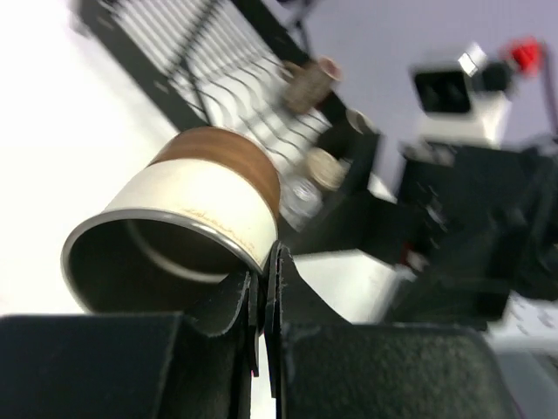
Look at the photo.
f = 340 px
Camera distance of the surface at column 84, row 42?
424 mm
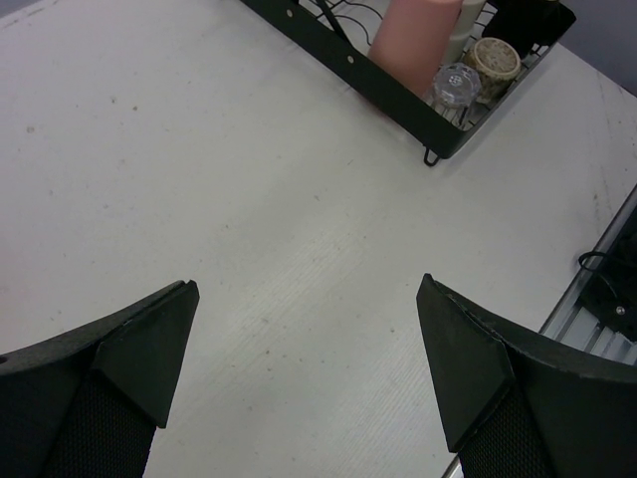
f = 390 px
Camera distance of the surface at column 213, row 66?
475 mm
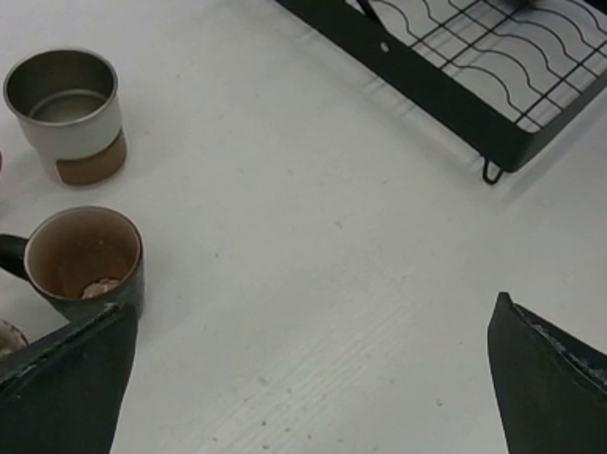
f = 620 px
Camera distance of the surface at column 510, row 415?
128 mm
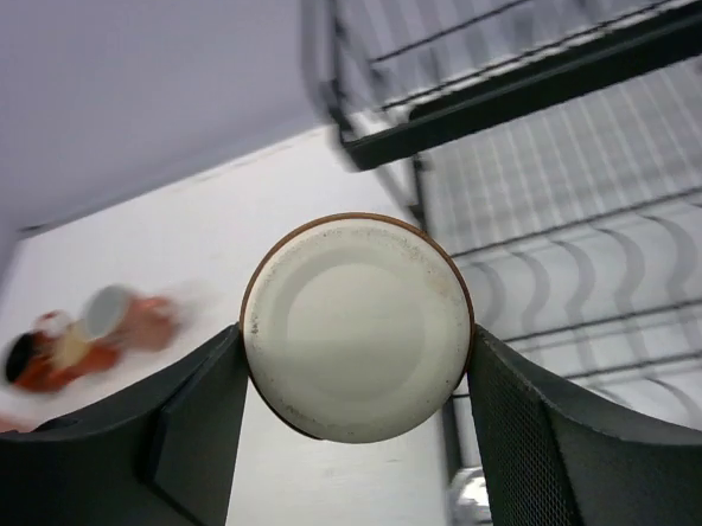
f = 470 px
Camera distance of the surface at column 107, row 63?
580 mm
